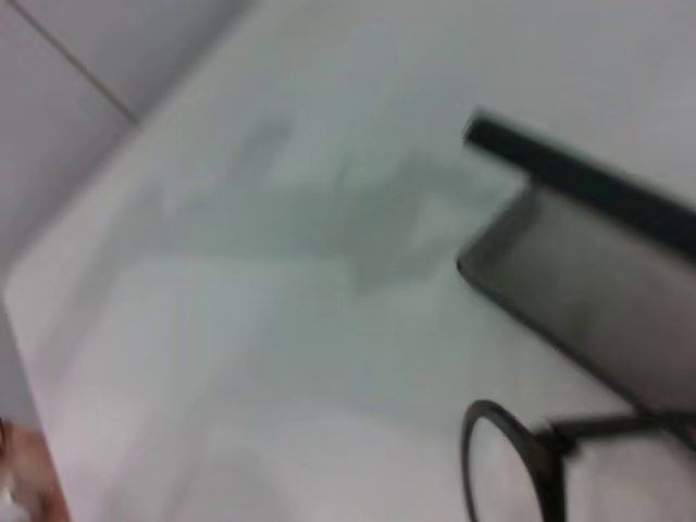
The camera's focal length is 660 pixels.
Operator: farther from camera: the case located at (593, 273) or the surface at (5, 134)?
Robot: The surface at (5, 134)
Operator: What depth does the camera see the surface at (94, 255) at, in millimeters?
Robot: 578 mm
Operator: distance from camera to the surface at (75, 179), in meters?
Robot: 0.653 m
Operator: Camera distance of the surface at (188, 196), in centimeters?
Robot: 55.5 cm
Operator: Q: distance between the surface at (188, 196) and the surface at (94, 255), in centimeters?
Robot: 10.3 cm
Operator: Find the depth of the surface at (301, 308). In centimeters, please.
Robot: 40.8 cm
